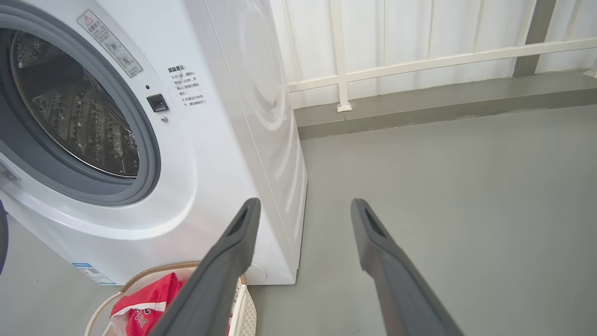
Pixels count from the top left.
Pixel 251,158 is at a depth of thirty-eight centimetres.
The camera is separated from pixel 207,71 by twenty-eight centimetres.
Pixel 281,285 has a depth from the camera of sixty-one centimetres.
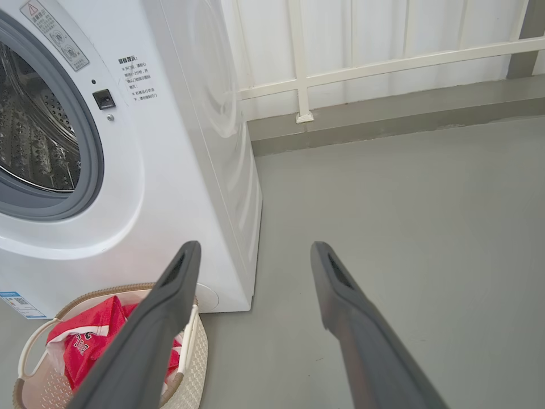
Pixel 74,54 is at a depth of thirty-four centimetres.
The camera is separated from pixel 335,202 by ninety-six centimetres.
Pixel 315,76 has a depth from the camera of one hundred thirty centimetres.
